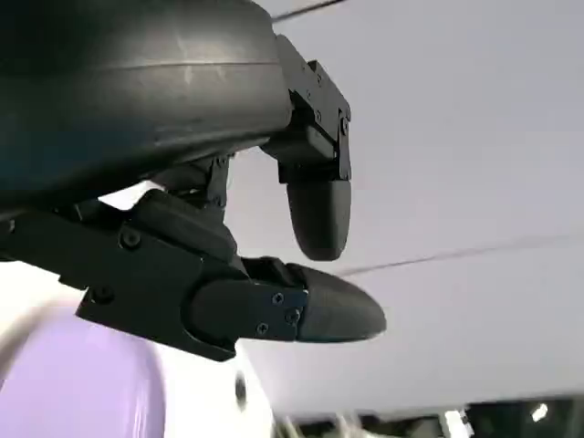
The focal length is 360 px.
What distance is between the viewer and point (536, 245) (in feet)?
1.830

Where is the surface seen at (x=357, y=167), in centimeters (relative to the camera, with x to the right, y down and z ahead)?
(8.7, -7.7, 52.3)

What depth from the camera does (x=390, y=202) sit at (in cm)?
55.0

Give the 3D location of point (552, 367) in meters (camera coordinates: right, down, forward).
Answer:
(0.494, 0.286, 0.687)

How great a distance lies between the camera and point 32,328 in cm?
27.3

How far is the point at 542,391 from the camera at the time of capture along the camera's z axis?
2.402 ft

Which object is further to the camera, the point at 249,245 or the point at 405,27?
the point at 249,245

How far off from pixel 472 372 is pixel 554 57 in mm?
592

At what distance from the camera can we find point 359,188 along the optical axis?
21.51 inches

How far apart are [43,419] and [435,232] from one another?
0.524 metres

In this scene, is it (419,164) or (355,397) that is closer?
(419,164)

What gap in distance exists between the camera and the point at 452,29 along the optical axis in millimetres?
410

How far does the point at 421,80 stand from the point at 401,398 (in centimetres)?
68.0

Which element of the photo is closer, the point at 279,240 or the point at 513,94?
the point at 513,94

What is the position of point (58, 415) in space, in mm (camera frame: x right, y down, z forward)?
(-188, 155, 281)

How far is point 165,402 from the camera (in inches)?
16.31

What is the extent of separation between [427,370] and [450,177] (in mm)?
439

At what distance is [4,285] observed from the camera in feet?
0.848

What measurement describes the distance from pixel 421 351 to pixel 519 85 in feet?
1.672

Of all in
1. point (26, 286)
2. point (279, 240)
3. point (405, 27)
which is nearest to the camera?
point (26, 286)

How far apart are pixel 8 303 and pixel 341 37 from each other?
0.422 meters

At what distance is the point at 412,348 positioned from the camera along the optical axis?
708 mm

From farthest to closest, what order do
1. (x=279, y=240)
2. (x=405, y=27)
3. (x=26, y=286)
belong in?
(x=279, y=240) > (x=405, y=27) > (x=26, y=286)
